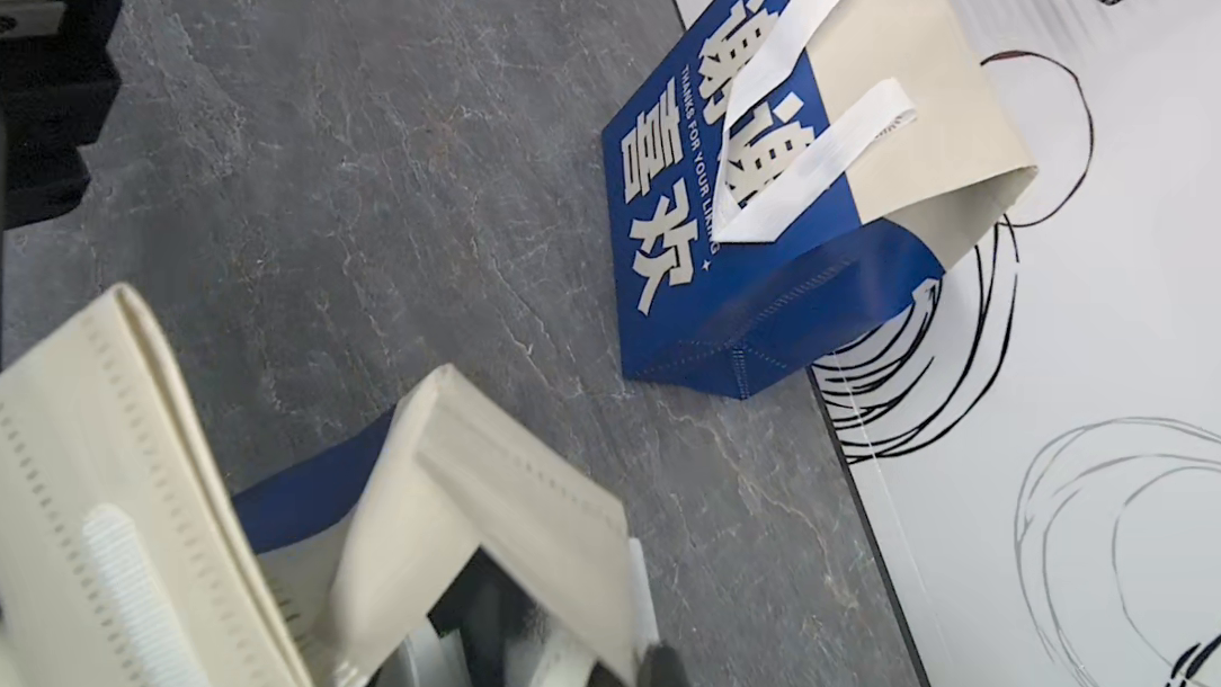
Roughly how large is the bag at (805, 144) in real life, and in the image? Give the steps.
Real size ≈ 25.1 cm
Edges: (613, 243), (976, 57)
Size in pixels = √((976 − 613)² + (243 − 57)²) = 408 px
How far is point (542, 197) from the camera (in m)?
0.528
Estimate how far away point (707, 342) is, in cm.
47.5
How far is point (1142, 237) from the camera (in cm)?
50.0
